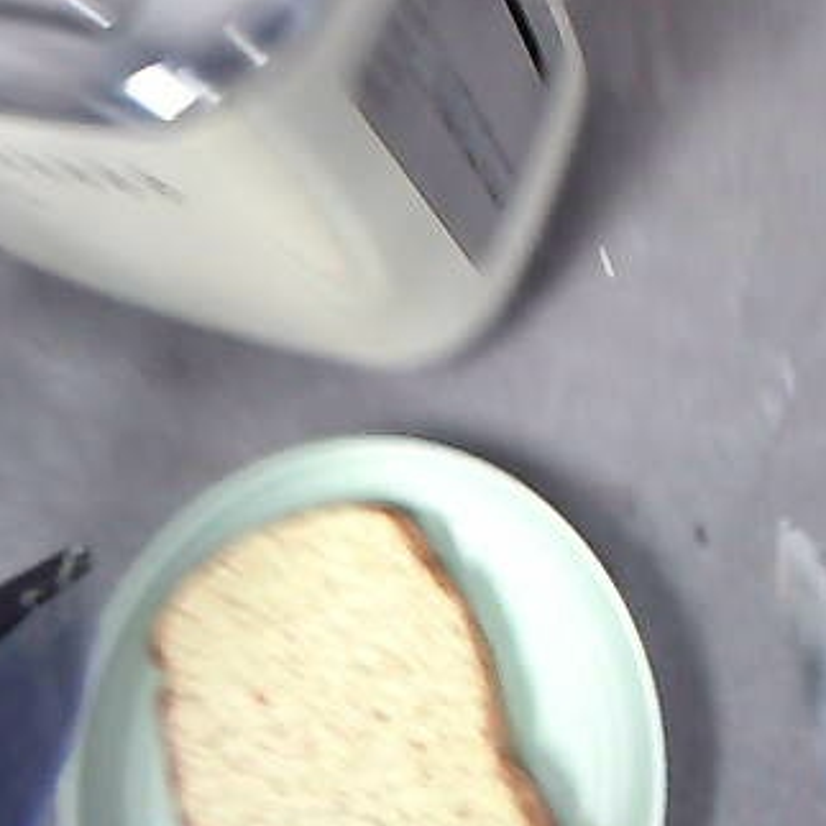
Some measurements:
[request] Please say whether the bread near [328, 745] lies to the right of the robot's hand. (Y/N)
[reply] N
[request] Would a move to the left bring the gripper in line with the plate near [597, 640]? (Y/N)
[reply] N
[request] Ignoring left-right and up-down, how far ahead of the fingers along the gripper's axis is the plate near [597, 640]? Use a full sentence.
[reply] Along the tool axis, the plate near [597, 640] sits beyond the tool tip by 18.5 centimetres.
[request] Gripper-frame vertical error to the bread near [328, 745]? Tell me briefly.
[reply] Go 17.4 centimetres down.
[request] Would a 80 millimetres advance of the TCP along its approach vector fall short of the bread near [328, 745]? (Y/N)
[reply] Y
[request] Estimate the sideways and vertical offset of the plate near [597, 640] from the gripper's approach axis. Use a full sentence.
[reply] It's 4.7 centimetres right and 13.9 centimetres down in the gripper's frame.
